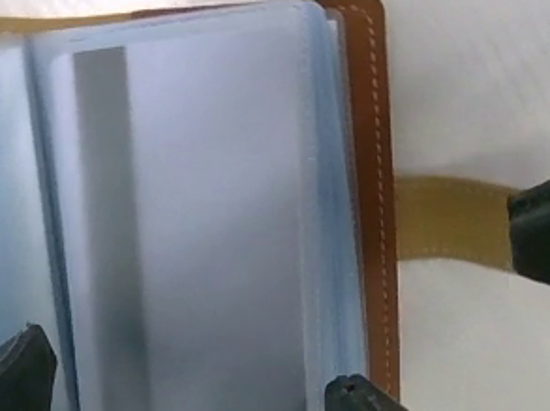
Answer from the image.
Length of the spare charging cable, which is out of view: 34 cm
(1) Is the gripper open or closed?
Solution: Open
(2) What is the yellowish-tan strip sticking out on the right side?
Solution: A strap
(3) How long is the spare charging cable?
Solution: 34 cm
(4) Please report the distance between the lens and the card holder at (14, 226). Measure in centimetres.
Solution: 15.4 cm
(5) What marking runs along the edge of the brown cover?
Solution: A line of light-coloured stitching runs along its edge.
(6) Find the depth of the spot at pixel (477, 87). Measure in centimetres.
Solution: 19.3 cm
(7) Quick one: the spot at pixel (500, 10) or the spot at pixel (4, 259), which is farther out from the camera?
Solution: The spot at pixel (500, 10)
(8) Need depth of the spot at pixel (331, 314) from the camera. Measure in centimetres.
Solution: 15.5 cm
